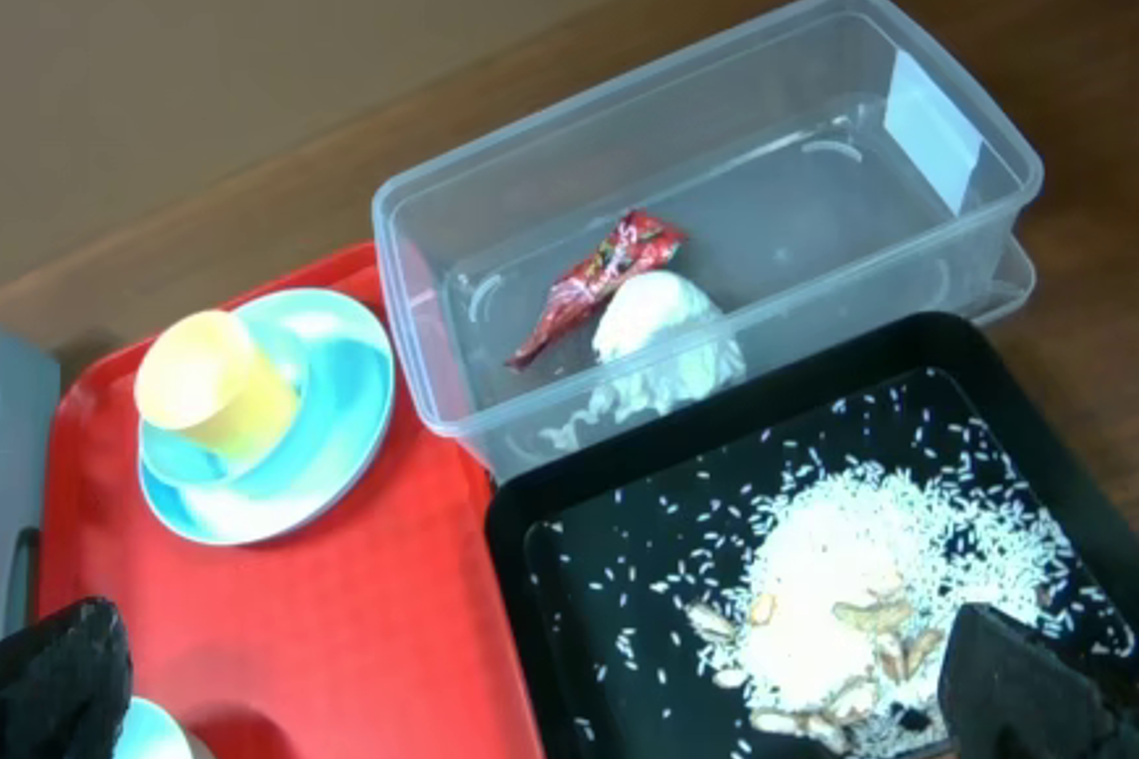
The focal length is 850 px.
The width across the small yellow plastic cup @ (213,393) works out to 9.2 cm.
The red tray @ (318,637) lies at a distance from the light blue plate @ (242,511) of about 9.6 cm.
The real-world distance between the small yellow plastic cup @ (213,393) and the black tray @ (579,511) is approximately 21.2 cm.
